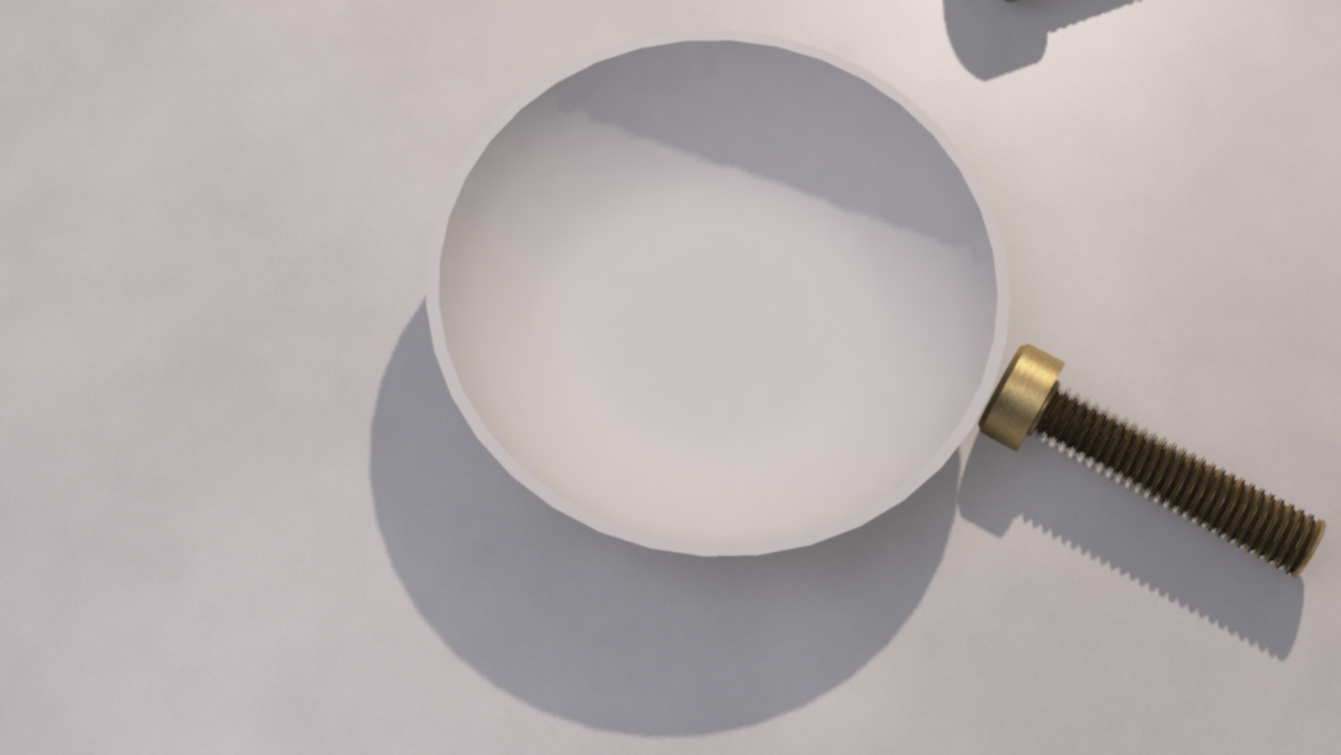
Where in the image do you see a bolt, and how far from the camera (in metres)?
(1147, 463), 0.464 metres

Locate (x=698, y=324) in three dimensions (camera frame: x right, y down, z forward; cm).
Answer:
(0.7, -1.3, 49.0)

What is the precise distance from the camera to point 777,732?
45.4 centimetres

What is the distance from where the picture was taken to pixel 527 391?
474 mm

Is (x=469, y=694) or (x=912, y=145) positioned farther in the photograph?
(x=912, y=145)

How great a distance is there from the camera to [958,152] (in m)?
0.481

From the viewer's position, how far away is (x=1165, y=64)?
1.735 feet

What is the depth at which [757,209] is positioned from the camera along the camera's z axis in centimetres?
50.3

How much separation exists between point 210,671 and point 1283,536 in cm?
25.4

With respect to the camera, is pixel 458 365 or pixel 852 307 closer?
pixel 458 365

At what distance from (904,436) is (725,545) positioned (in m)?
0.057

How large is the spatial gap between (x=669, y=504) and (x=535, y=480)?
0.119 ft

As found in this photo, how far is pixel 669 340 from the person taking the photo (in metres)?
0.488

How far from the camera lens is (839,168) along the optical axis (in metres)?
0.500

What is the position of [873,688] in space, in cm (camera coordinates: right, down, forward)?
(4.8, 7.3, 45.8)

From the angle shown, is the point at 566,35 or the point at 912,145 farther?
the point at 566,35

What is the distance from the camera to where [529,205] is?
0.491m

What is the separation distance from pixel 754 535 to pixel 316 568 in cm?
10.6
